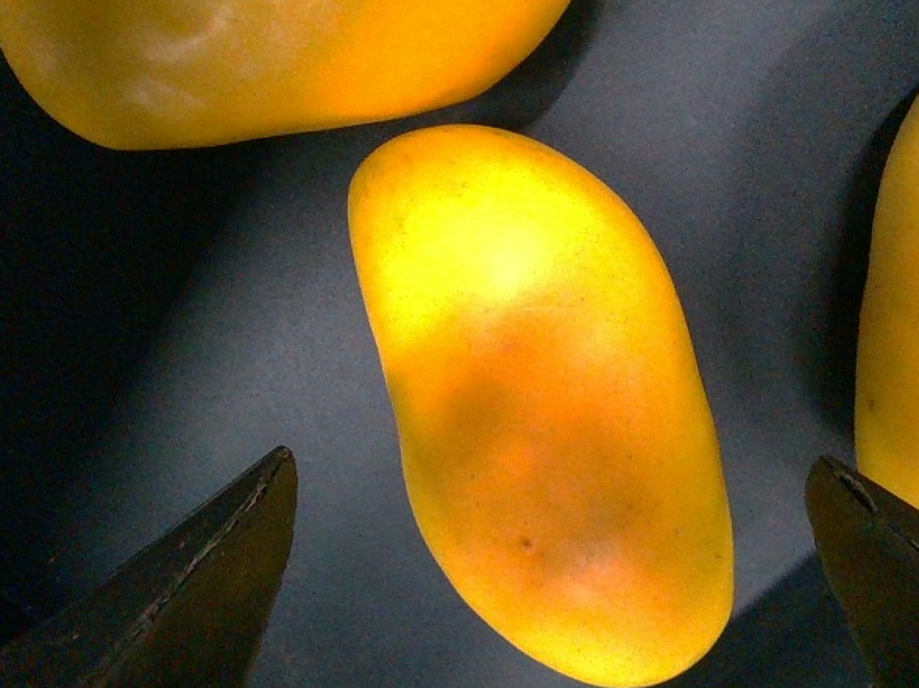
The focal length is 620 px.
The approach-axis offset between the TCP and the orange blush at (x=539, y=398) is 0.3 in.
